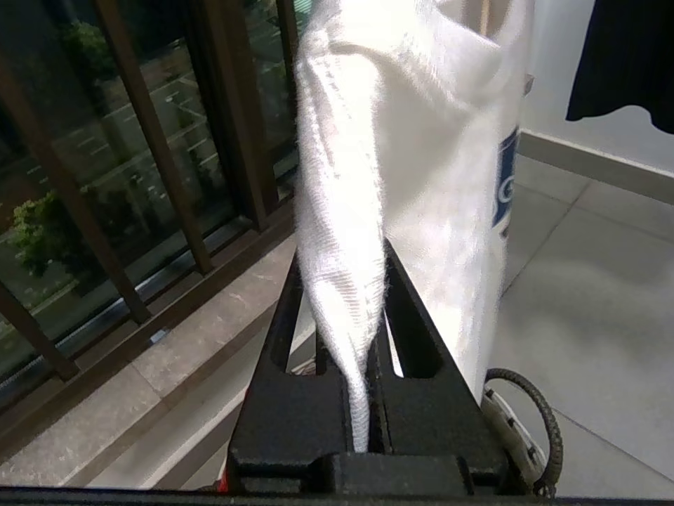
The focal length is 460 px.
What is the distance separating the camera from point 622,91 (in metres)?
0.63

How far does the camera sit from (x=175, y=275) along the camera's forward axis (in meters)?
0.75

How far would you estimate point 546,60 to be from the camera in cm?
121.0

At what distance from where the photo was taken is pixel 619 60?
60.3 cm

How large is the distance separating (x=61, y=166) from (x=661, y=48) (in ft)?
2.47

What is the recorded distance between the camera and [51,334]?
24.84 inches

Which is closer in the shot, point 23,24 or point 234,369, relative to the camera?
point 23,24

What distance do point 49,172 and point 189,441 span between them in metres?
0.50

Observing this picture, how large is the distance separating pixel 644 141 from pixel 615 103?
68.5cm

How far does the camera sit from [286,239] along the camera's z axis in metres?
0.85

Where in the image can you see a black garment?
(659, 64)

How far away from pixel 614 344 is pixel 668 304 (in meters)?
0.18

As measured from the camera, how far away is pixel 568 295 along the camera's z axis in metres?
1.07

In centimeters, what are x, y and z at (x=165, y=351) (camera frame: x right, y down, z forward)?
(-28.1, 16.1, 72.4)

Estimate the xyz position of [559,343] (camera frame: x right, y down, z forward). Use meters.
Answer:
(0.466, 0.190, 0.992)

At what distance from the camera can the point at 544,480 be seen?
0.49 meters

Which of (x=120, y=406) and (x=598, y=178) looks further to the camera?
(x=598, y=178)

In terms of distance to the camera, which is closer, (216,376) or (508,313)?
(216,376)

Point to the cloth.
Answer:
(413, 141)
